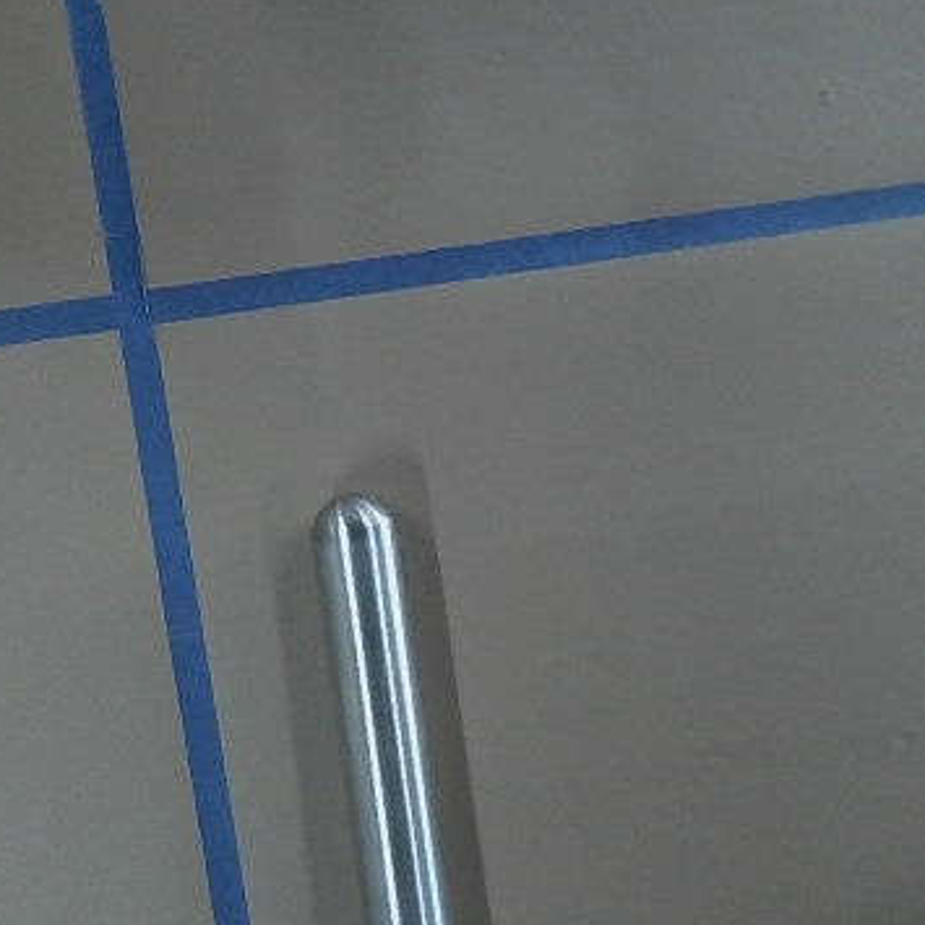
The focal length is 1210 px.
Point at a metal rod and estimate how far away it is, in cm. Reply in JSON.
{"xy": [360, 558], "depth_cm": 33.5}
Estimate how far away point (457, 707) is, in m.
0.349
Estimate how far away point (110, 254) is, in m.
0.333
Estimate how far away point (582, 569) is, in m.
0.351
